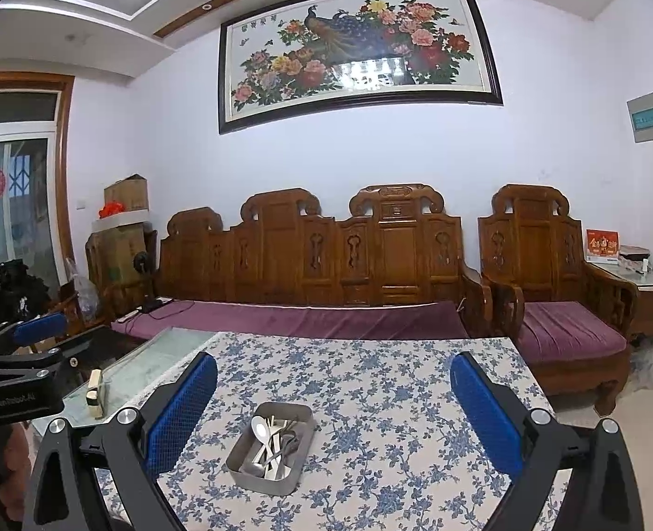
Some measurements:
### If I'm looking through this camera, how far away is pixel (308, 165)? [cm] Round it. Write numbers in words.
one hundred sixty-four centimetres

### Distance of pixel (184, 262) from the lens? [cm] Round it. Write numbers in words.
one hundred ninety-three centimetres

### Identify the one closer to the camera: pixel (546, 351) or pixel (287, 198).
pixel (546, 351)

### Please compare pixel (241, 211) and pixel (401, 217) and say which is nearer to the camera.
pixel (401, 217)

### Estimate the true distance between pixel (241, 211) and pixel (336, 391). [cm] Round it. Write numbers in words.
one hundred forty-three centimetres

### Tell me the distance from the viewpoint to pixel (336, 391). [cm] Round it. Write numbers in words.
sixty-eight centimetres

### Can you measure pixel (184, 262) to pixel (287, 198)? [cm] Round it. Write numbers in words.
ninety-two centimetres

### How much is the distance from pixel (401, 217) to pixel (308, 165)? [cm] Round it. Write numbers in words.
sixty-three centimetres

